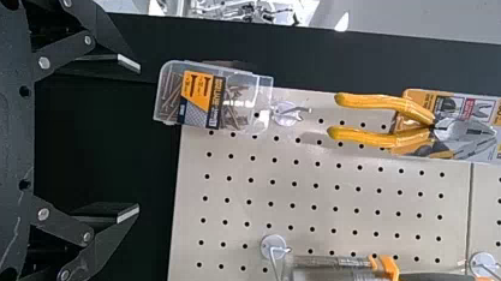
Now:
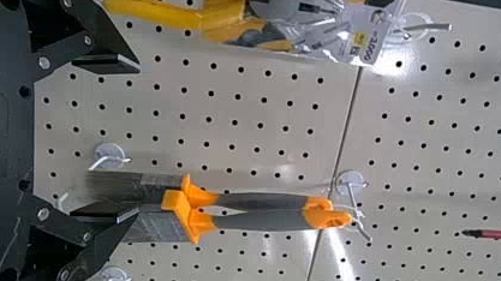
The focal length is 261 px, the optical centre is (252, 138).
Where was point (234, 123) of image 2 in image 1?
[377, 212]
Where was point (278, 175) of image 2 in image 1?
[417, 259]
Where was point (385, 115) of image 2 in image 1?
[500, 201]
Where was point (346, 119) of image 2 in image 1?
[468, 205]
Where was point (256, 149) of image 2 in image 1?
[396, 235]
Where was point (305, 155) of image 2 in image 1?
[437, 238]
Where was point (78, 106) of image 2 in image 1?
[252, 204]
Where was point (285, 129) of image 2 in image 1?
[418, 216]
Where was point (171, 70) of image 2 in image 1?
[327, 172]
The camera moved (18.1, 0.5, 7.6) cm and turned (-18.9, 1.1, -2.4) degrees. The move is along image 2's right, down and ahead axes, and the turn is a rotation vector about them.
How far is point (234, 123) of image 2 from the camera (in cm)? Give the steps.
Match in image 1: (377, 212)
Lens distortion: small
Without the rotation = (377, 212) rotated by (18.9, -1.1, 2.4) degrees = (365, 129)
Disparity in x = 365 − 234 = 131 px
Pixels from centre = 365 − 252 = 113 px
Depth = (focal length × move right − pixels from centre × move ahead) / disparity = (261 × 18.1 − 113 × 7.6) / 131 = (4724.1 − 858.8) / 131 = 3865.3 / 131 = 29.5 cm
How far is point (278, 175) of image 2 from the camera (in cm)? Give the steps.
Match in image 1: (417, 259)
Lens distortion: small
Without the rotation = (417, 259) rotated by (18.9, -1.1, 2.4) degrees = (393, 170)
Disparity in x = 393 − 278 = 115 px
Pixels from centre = 393 − 252 = 141 px
Depth = (focal length × move right − pixels from centre × move ahead) / disparity = (261 × 18.1 − 141 × 7.6) / 115 = (4724.1 − 1071.6) / 115 = 3652.5 / 115 = 31.8 cm
